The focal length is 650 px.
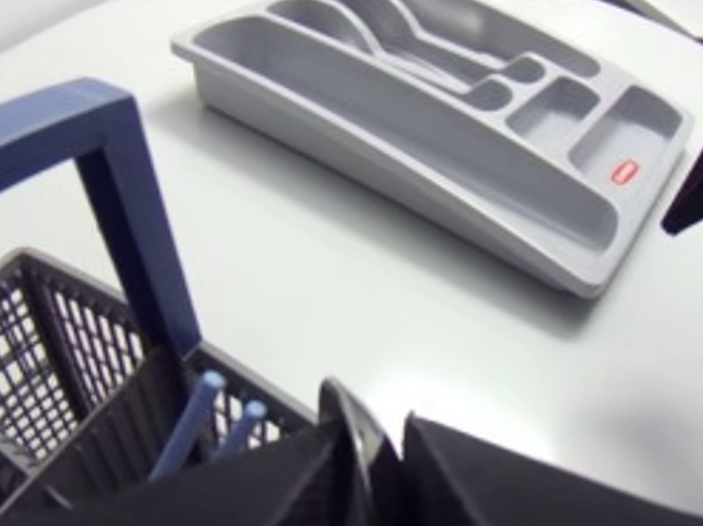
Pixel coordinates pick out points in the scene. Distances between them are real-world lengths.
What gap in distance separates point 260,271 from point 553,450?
19.3cm

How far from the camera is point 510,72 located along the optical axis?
53.1 cm

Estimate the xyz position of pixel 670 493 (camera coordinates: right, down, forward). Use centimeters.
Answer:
(16.2, 11.8, 28.6)

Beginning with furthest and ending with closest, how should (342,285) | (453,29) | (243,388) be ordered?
(453,29) > (342,285) > (243,388)

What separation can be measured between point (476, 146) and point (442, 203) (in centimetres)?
7.4

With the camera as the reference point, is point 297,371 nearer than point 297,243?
Yes

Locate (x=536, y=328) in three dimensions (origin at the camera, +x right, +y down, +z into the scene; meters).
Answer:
(0.107, 0.038, 0.361)

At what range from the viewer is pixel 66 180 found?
42.2 centimetres

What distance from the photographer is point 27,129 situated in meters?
0.103

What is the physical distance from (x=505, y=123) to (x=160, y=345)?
32.5cm

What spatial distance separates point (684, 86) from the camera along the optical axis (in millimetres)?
630

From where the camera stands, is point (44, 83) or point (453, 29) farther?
point (453, 29)

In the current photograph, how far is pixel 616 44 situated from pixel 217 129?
0.493 metres

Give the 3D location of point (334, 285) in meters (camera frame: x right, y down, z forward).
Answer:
(-0.010, 0.013, 0.373)

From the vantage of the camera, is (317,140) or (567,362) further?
(317,140)

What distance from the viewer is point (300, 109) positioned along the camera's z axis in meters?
0.413

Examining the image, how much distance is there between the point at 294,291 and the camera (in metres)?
0.367

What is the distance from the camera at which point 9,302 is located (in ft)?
0.711

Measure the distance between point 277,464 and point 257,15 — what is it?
0.490 meters

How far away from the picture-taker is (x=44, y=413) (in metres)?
0.242

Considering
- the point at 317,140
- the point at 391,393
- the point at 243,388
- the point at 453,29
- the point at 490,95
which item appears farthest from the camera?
the point at 453,29

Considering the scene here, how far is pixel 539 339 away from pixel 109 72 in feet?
1.414

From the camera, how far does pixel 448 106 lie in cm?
44.0
